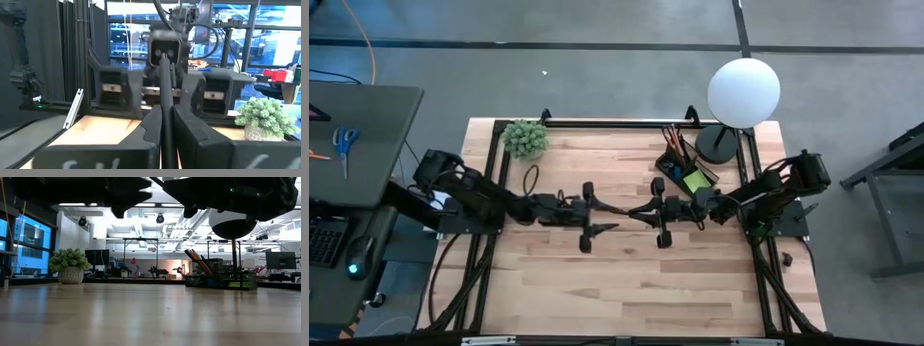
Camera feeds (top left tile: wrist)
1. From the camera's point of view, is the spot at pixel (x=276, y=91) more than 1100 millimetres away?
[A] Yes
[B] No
A
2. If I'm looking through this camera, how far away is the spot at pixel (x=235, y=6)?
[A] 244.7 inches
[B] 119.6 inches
B
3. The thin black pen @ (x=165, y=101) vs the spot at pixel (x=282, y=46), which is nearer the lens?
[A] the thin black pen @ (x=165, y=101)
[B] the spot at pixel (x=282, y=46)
A
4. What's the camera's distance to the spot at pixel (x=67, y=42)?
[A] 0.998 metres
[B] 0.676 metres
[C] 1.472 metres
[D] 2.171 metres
D
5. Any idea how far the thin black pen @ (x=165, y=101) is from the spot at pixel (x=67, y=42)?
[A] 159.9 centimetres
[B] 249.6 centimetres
B
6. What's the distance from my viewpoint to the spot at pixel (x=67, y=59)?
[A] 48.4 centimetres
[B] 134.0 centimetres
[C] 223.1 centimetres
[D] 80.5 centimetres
C
